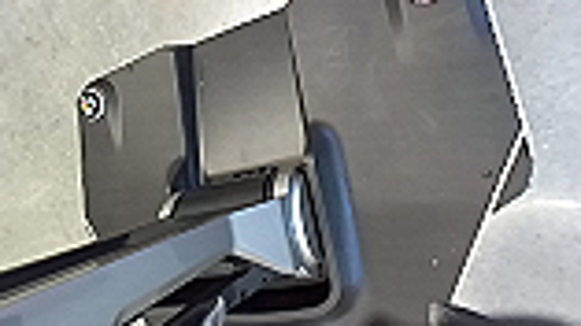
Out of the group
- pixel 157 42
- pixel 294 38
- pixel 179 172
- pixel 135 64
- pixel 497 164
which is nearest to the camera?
pixel 497 164

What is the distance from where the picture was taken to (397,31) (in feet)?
1.301

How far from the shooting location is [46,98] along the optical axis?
3.178 feet

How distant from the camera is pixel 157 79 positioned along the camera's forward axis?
53.0cm

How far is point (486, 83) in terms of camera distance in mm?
363

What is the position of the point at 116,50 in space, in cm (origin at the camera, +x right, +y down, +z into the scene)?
(-46.0, -30.0, 87.2)

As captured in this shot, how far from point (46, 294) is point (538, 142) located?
697 mm

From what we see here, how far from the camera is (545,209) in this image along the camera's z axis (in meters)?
0.586

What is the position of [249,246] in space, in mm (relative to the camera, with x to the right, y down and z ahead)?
(-35, 71, 286)

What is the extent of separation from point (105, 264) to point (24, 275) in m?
0.056

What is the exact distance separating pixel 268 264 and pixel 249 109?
0.867ft

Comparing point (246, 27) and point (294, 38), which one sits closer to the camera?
point (294, 38)

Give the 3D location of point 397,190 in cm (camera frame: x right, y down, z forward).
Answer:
(12.1, 3.1, 38.2)

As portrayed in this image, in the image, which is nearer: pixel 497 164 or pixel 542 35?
pixel 497 164

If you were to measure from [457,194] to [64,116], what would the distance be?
40.33 inches

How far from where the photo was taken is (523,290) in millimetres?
601

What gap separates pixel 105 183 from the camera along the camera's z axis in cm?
55.5

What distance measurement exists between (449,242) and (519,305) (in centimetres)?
38.2

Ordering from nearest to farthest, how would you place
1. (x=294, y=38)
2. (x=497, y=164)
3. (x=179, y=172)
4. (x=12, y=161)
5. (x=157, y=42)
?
(x=497, y=164) < (x=294, y=38) < (x=179, y=172) < (x=157, y=42) < (x=12, y=161)

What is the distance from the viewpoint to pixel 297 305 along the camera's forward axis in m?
0.390

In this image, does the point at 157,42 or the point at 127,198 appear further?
the point at 157,42

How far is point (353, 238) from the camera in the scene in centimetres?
38.3

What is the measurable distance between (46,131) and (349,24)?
979 mm
